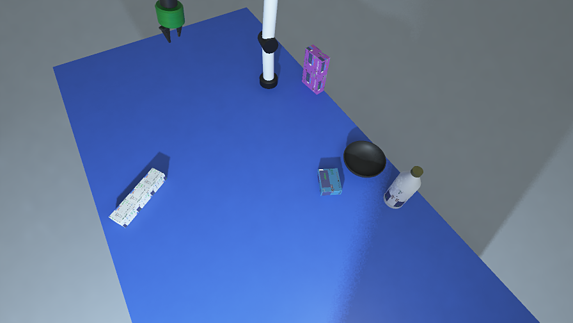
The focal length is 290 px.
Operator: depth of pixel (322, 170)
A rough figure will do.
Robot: Somewhere near 97cm.
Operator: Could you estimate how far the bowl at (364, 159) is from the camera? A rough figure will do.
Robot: Roughly 103cm.
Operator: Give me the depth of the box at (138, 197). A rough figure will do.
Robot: The depth is 89cm.
